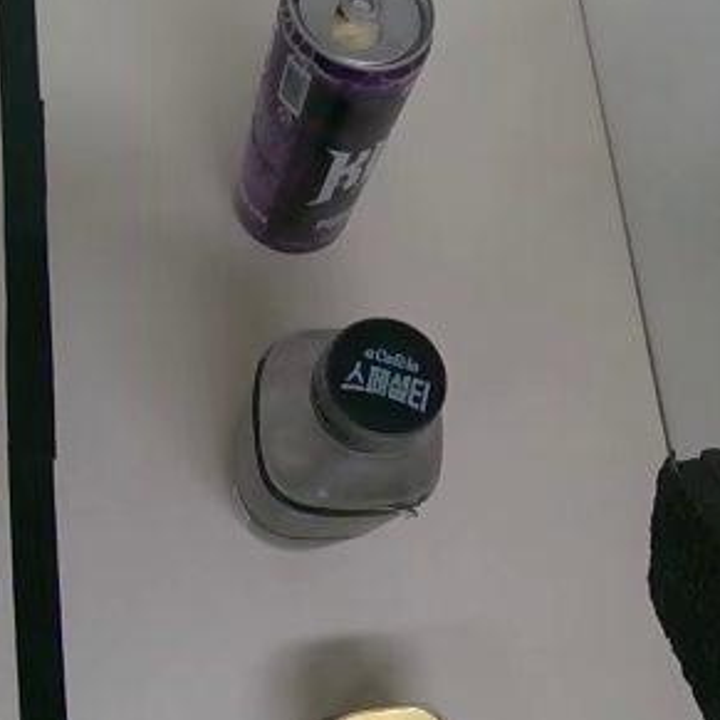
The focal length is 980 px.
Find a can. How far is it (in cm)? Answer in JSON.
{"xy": [352, 35], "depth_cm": 34.6}
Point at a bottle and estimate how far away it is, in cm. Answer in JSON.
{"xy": [342, 431], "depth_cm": 29.9}
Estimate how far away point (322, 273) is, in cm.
48.2
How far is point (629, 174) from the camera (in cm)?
53.5
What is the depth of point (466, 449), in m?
0.477
